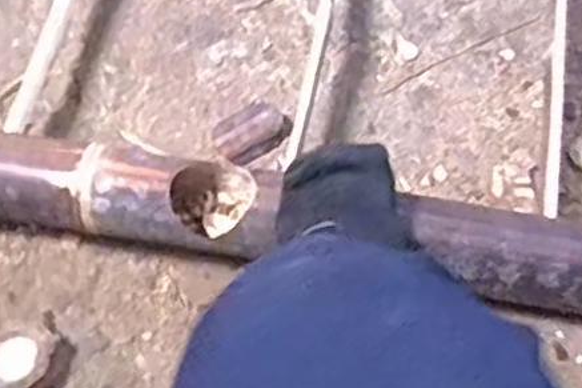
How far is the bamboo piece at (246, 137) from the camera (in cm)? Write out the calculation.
Opposite edges: (215, 155), (286, 114)
Real size ≈ 7.4 cm
Apparent size = √((286 − 215)² + (155 − 114)²) = 82 px
Focal length ≈ 890 px
Depth = focal length × real size ÷ apparent size = 890 × 7.4 ÷ 82 = 80.3 cm
